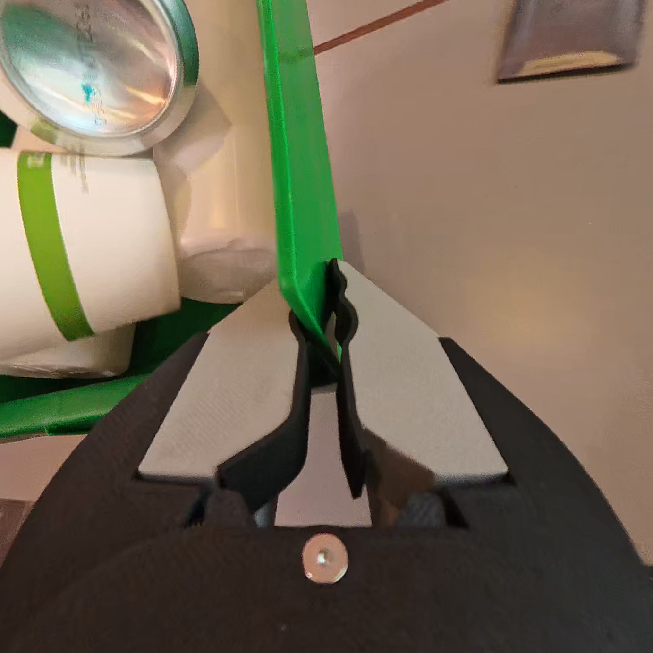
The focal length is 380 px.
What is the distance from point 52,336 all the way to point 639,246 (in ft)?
1.207

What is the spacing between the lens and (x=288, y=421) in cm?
7.4

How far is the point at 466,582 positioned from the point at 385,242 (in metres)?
0.340

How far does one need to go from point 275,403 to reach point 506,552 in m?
0.044

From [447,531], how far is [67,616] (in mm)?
48

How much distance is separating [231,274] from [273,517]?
0.780ft

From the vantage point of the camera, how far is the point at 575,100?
0.334 meters

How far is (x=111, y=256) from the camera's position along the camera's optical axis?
12.7 centimetres

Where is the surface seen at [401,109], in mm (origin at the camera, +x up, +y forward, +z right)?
(249, 414, 85)

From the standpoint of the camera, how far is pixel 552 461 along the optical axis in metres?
0.069

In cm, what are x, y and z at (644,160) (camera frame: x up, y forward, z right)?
(13.5, 29.6, 25.5)

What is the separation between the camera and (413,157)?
15.23 inches

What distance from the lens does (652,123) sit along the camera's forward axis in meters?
0.301

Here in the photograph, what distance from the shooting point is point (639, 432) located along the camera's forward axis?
0.817ft

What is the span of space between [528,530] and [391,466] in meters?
0.022

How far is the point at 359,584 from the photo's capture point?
0.165ft

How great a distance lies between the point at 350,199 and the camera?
40.2cm

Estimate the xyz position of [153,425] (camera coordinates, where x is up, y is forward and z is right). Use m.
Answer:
(-0.018, 0.073, -0.032)
